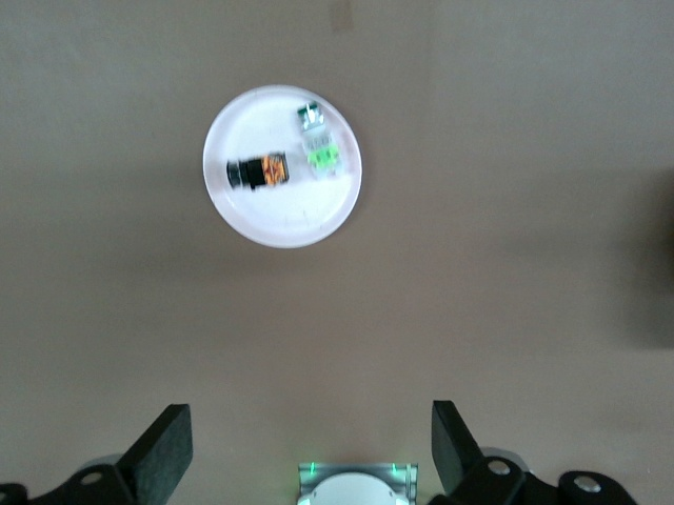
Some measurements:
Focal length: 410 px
lateral move to align with the white plate at <296, 213> - Left 4 cm
depth to the white plate at <296, 213> - 51 cm
EE vertical move in image to aim at the white plate at <296, 213> - Up
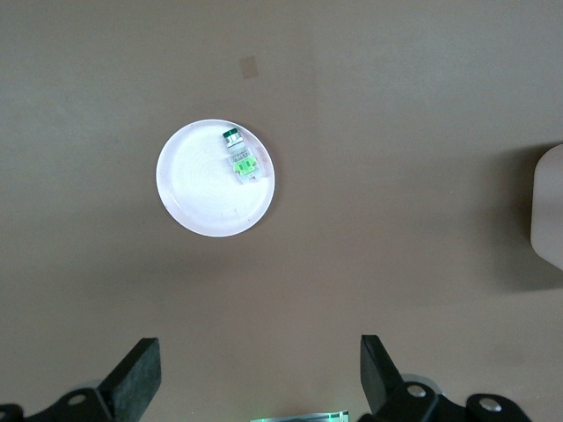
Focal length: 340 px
lateral move to align with the small round white plate at <202, 192> - Left 12 cm
depth to the small round white plate at <202, 192> - 55 cm
EE vertical move in image to aim at the small round white plate at <202, 192> - Up
